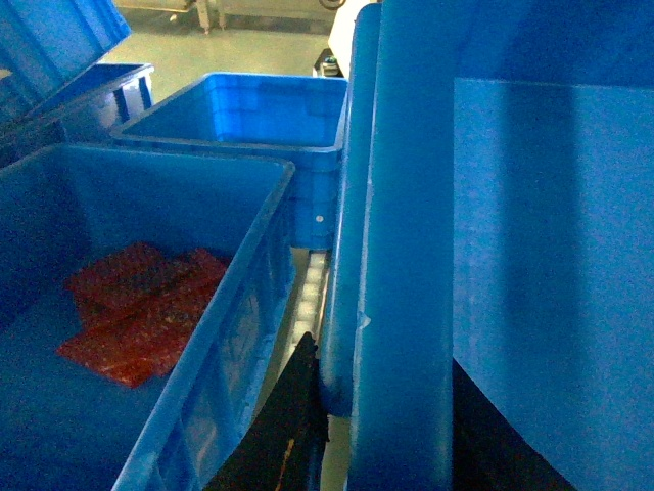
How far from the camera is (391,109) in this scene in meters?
0.079

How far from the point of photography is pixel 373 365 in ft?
0.221

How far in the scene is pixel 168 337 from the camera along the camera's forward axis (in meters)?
0.434

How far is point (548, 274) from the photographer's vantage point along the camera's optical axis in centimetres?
23.2

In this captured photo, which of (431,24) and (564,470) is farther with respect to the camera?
(564,470)

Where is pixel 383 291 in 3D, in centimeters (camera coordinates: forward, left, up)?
(7.0, -0.8, -0.6)

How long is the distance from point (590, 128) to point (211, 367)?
29.0 cm

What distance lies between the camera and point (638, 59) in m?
0.248

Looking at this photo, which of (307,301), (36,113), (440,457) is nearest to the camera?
(440,457)

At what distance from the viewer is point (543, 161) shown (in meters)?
0.253

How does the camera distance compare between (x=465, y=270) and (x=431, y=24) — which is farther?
(x=465, y=270)

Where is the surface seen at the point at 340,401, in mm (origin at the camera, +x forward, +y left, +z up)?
(78, -1, -28)

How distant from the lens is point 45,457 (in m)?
0.358

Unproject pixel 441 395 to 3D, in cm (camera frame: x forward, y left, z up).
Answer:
(6.6, -1.7, -2.2)

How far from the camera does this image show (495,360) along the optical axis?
0.218 meters

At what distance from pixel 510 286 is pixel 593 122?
0.126m

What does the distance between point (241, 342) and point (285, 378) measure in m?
0.279

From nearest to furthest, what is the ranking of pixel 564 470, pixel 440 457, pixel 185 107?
pixel 440 457 < pixel 564 470 < pixel 185 107

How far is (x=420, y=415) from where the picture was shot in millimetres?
65

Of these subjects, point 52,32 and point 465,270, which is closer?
point 465,270

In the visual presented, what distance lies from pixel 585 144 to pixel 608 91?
0.157 ft

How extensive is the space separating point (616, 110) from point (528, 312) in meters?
0.150

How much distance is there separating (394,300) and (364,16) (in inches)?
3.01
